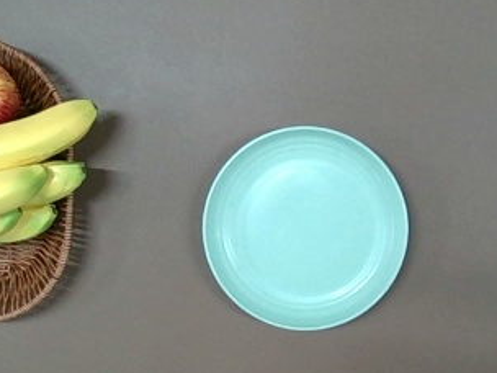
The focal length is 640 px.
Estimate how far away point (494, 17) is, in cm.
59.6
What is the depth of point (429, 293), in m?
0.64
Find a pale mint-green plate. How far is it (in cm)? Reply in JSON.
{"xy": [304, 223], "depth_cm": 63.4}
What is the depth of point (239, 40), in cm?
61.4
